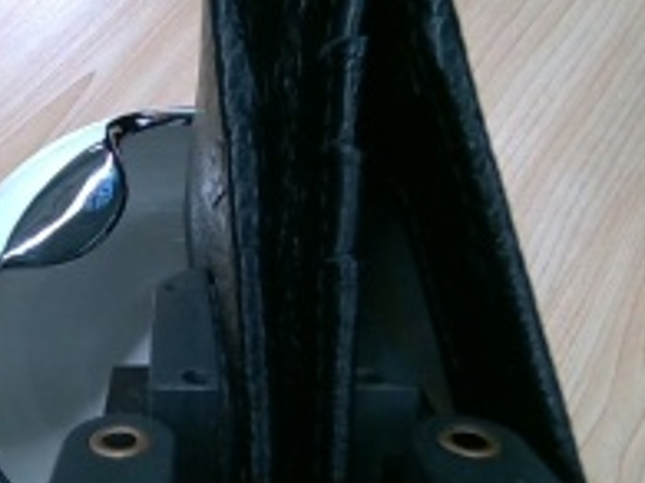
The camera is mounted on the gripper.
How far from the camera would you say pixel column 573, row 335 is (cm)? Leave out the unit.
30.4
How far from the camera would you say the bowl located at column 24, row 322 is (cm)? Leave out the unit.
17.2
How far from the camera would you say pixel column 200, row 349 is (cm)? Leave out the unit.
9.0
How far from the camera would you say the wallet located at column 339, row 190 is (cm)? Leave out the unit.
8.2
